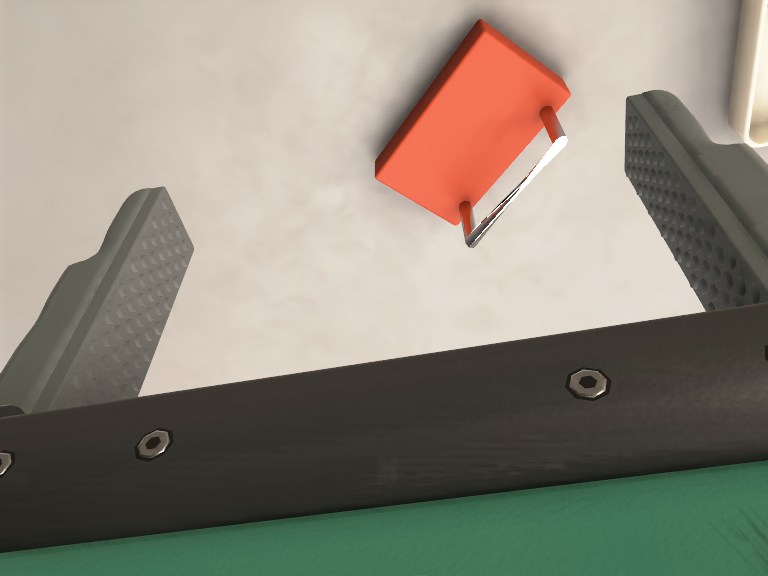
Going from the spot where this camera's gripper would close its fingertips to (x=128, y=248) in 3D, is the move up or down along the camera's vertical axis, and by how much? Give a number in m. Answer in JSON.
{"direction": "down", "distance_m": 0.019}

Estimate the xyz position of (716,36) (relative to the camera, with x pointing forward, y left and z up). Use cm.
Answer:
(34.8, -17.6, 13.3)

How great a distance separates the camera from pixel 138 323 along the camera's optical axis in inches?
5.49

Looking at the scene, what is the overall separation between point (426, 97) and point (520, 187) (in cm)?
7.3

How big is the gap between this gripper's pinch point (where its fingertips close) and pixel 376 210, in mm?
254

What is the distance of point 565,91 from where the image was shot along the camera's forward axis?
34.5 centimetres

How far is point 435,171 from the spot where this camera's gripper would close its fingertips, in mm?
216

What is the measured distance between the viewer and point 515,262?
1.445 ft

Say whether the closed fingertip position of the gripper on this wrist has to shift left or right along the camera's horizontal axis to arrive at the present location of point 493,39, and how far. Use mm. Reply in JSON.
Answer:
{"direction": "right", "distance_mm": 52}

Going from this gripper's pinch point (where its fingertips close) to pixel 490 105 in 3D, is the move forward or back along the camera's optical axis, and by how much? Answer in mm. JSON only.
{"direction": "forward", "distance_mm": 187}

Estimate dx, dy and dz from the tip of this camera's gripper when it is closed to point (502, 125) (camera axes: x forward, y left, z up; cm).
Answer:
(19.4, -6.2, 6.1)

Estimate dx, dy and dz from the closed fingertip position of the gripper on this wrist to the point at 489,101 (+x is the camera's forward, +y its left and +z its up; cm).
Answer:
(18.5, -5.3, 7.1)

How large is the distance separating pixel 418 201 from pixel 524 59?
9.7 cm

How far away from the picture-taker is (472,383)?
75 millimetres

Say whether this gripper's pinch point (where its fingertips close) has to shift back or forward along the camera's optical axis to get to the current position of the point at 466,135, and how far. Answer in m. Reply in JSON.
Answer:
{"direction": "forward", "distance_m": 0.197}

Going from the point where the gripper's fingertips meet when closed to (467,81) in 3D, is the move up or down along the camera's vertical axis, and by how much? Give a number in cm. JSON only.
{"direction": "up", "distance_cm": 8.0}

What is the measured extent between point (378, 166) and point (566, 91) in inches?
4.31

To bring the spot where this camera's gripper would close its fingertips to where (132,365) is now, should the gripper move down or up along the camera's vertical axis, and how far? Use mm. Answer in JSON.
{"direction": "down", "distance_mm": 43}

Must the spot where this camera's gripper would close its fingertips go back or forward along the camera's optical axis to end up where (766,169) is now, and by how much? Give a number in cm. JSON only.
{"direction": "back", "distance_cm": 4.7}

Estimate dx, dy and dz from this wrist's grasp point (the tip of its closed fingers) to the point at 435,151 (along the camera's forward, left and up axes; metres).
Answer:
(0.203, -0.026, 0.049)
